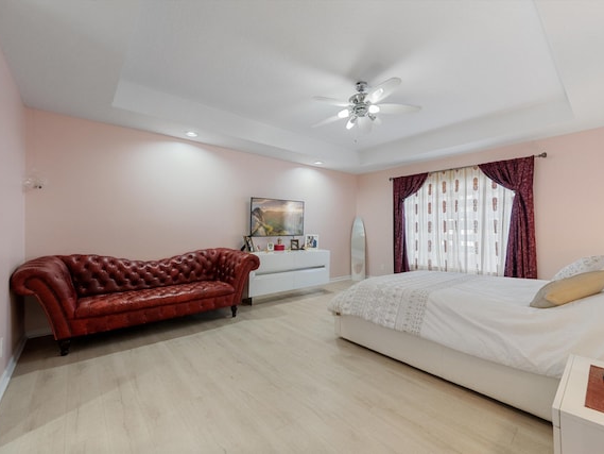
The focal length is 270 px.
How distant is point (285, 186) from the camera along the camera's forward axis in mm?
5143

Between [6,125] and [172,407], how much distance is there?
2.55 metres

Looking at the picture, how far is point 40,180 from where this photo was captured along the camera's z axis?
3.02 m

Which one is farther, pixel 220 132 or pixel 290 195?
pixel 290 195

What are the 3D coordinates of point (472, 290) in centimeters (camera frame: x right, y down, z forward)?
(149, 55, 235)

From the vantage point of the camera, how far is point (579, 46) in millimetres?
1926

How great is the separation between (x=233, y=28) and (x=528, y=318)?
297 centimetres

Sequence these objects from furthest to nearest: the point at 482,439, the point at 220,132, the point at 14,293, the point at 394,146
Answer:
the point at 394,146 → the point at 220,132 → the point at 14,293 → the point at 482,439

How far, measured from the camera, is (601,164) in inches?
132

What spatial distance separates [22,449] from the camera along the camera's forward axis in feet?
4.89

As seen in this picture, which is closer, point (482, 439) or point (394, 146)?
point (482, 439)

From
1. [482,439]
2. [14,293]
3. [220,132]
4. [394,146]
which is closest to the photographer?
[482,439]

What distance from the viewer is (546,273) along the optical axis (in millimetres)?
3805

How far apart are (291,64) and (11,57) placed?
220 centimetres

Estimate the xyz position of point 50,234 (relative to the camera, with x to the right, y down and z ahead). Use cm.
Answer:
(-279, 8, 311)

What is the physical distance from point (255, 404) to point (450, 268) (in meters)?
4.12

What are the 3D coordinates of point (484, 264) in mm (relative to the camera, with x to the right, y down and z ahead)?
(2938, 596, 4317)

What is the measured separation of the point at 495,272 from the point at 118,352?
5039 mm

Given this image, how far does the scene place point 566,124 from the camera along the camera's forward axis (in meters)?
3.32

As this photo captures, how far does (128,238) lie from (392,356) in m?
3.40

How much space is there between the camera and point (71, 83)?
2523 mm

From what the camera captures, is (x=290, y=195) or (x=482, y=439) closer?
(x=482, y=439)

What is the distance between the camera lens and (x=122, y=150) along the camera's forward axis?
3553mm
